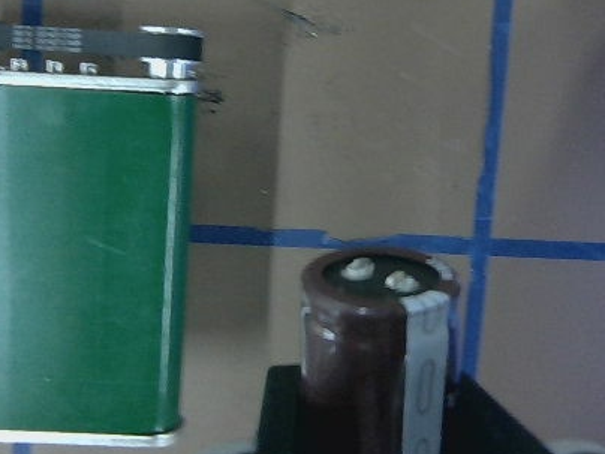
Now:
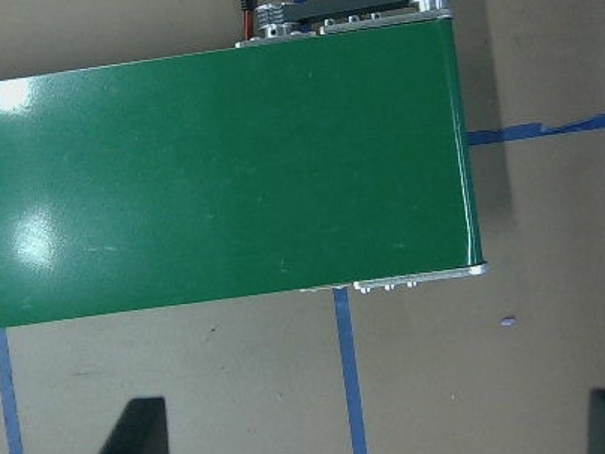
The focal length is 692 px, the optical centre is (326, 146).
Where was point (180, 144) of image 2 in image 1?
out of view
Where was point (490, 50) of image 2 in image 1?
[278, 125]
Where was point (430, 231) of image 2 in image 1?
[109, 378]
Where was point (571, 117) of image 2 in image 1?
[366, 231]
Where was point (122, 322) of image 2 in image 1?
out of view
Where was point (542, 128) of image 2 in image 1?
[325, 238]
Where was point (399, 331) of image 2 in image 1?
out of view
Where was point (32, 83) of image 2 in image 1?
out of view
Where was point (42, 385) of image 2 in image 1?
out of view
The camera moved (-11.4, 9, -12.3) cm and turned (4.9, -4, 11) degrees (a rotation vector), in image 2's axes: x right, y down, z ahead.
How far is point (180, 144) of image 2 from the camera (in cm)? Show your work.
In image 1: out of view, so can't triangulate
Depth by eye ≈ 42.2 cm
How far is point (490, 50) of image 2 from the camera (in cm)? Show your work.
In image 1: (278, 125)
Lens distortion: small
Corrected for the turn = (278, 125) rotated by (-4.9, 4, -11) degrees = (329, 189)
Shift in x = 329 - 490 = -161 px
Pixels from centre = 329 - 326 = 3 px
Depth = (focal length · move right - pixels from centre · move ahead) / shift = (692 · (-11.4) - 3 · (-12.3)) / (-161) = (-7888.8 - (-36.9)) / (-161) = -7851.9 / (-161) = 48.8 cm
